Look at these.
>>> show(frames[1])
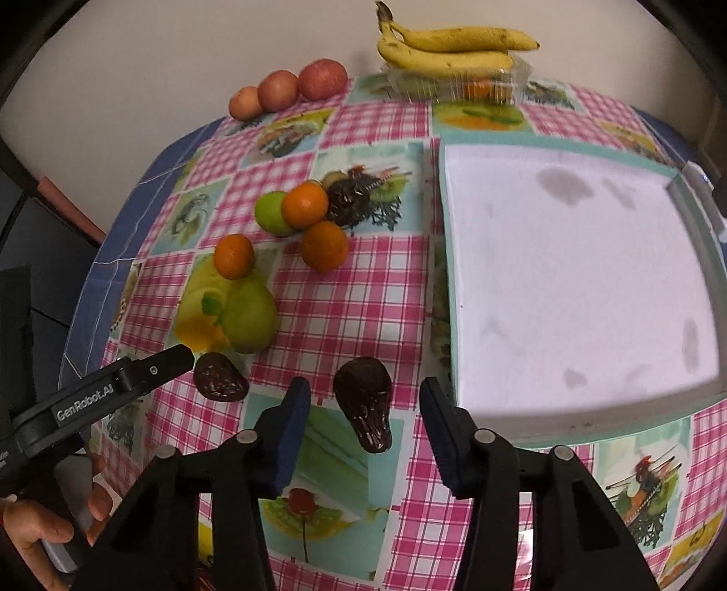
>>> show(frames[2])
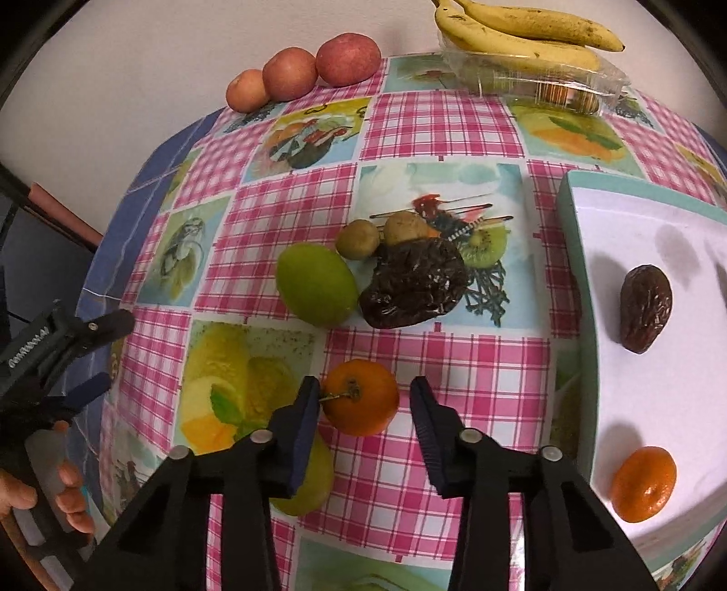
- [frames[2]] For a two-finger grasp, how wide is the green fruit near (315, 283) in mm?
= 39
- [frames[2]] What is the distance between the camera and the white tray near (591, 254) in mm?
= 120
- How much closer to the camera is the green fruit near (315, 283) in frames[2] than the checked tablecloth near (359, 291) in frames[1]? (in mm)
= 66
